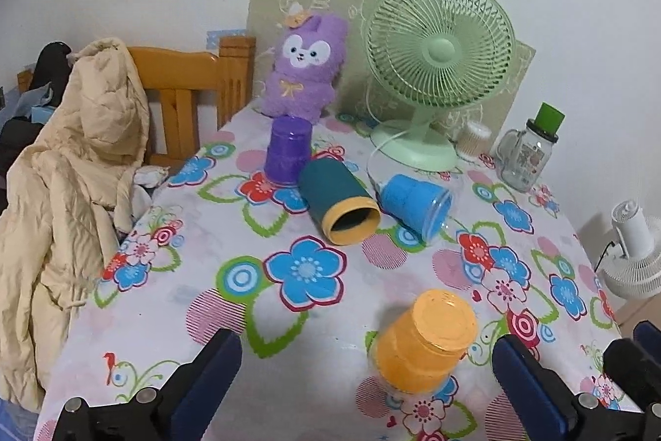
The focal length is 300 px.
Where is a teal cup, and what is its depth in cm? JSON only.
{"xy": [338, 208], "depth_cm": 30.8}
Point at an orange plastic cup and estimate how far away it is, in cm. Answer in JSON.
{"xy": [425, 353], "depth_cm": 19.9}
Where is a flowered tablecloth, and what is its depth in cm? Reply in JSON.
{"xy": [173, 295], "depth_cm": 24.7}
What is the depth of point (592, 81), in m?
0.49
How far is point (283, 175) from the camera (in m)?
0.38
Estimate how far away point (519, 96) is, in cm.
55.6
